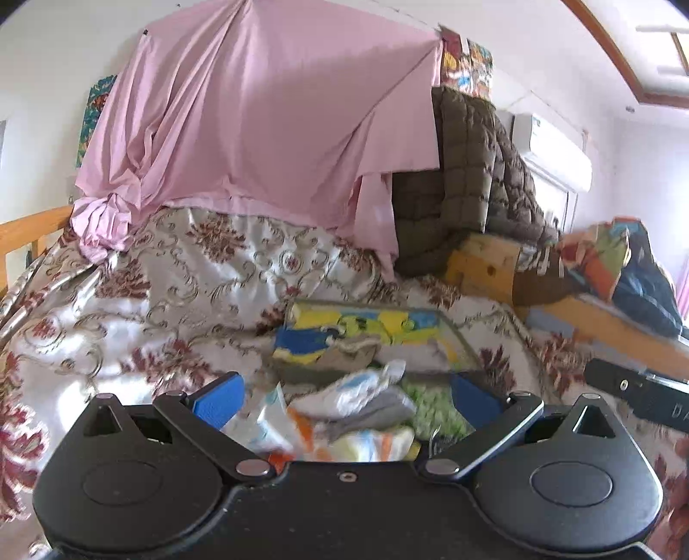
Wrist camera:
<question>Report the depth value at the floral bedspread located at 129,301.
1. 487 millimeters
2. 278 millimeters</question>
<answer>1</answer>
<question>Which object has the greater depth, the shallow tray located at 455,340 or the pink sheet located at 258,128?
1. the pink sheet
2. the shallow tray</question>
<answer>1</answer>
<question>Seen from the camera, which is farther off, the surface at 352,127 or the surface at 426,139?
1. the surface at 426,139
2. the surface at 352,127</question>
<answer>2</answer>
